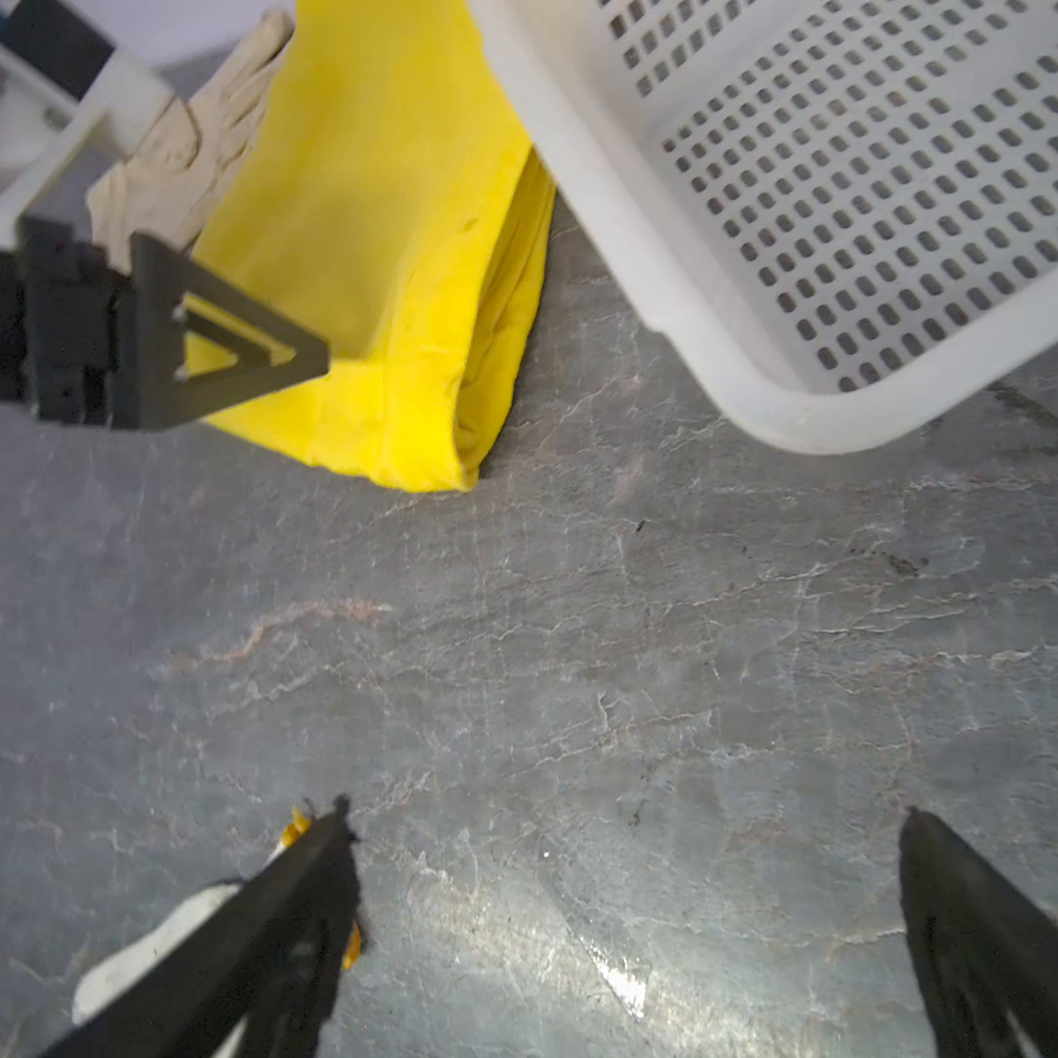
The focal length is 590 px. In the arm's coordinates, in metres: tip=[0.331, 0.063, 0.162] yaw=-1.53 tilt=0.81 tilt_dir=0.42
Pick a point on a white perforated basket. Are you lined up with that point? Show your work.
White perforated basket: pixel (959, 227)
Spot straight below the gripper: (758, 765)
Gap right in the image ≈ 0.094 m
Gap up in the image ≈ 0.199 m
Image right, in the arm's axes = (cos(yaw), sin(yaw)) = (cos(-1.53), sin(-1.53)) = (0.041, -0.999)
Image up, in the arm's axes = (-sin(yaw), cos(yaw)) = (0.999, 0.041)
Move = gap right * image right + gap up * image up = 0.094 * (0.041, -0.999) + 0.199 * (0.999, 0.041) = (0.203, -0.086) m
Goal = tip + move = (0.331, 0.063) + (0.203, -0.086) = (0.534, -0.023) m
Distance to move = sqrt(0.203^2 + (-0.086)^2) = 0.220 m
Lined up (within 0.02 m)? 0.220 >= 0.02, so no
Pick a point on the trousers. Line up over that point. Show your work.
Trousers: pixel (374, 227)
Spot straight below the gripper: (758, 765)
Gap right in the image ≈ -0.178 m
Gap up in the image ≈ 0.244 m
Image right, in the arm's axes = (cos(yaw), sin(yaw)) = (cos(-1.53), sin(-1.53)) = (0.041, -0.999)
Image up, in the arm's axes = (-sin(yaw), cos(yaw)) = (0.999, 0.041)
Move = gap right * image right + gap up * image up = -0.178 * (0.041, -0.999) + 0.244 * (0.999, 0.041) = (0.236, 0.188) m
Goal = tip + move = (0.331, 0.063) + (0.236, 0.188) = (0.567, 0.251) m
Distance to move = sqrt(0.236^2 + 0.188^2) = 0.302 m
Already lined up (within 0.02 m)? 0.302 >= 0.02, so no
